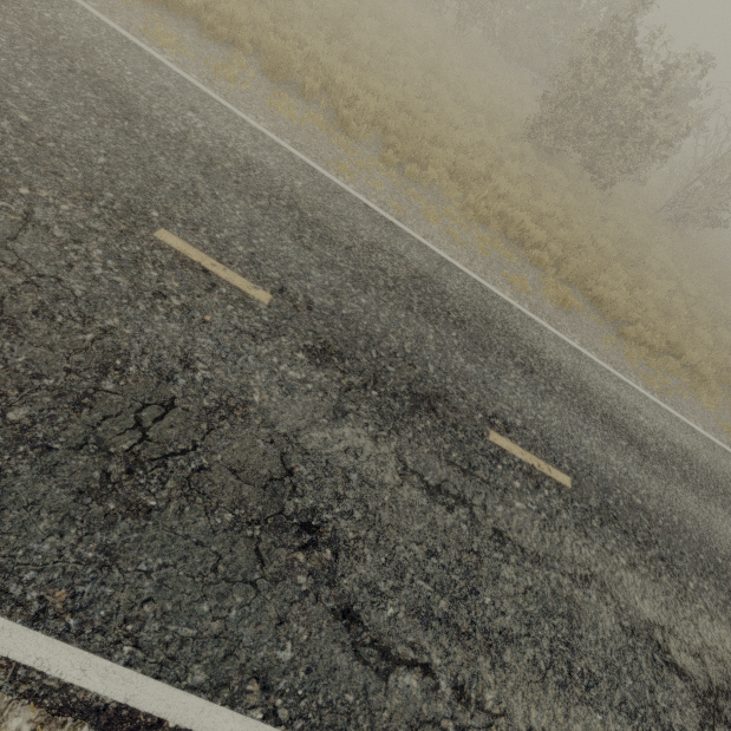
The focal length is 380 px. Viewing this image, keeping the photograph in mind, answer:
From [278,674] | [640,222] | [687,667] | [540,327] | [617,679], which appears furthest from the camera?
[640,222]

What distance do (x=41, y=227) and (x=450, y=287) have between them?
5.75 m

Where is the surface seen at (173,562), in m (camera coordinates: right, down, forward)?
(-1.54, 1.57, 2.99)

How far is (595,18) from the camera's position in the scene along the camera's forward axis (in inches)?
719

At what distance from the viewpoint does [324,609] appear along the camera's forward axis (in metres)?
3.30

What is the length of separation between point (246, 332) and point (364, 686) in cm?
357

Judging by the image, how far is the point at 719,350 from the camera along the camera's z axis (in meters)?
12.8

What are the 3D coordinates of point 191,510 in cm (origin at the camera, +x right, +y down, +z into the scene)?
(-149, 125, 322)

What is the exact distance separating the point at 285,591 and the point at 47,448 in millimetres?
2257

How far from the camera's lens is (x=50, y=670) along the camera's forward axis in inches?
96.6

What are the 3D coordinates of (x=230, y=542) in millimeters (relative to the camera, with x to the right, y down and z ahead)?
(-1160, 1526, 3236)

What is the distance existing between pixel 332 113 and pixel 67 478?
912 cm

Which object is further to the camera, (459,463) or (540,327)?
(540,327)

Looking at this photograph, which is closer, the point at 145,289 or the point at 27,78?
the point at 145,289

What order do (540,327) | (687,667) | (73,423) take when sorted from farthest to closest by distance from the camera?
(540,327) → (687,667) → (73,423)

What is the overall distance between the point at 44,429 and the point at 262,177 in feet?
15.4

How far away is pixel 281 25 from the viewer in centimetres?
970

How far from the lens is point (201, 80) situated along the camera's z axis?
702cm

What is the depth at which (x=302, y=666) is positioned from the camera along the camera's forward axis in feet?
9.99

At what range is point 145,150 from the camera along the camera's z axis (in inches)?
201

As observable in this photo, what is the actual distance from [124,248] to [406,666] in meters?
5.07

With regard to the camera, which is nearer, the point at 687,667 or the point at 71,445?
the point at 71,445

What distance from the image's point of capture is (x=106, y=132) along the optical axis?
4.94 m
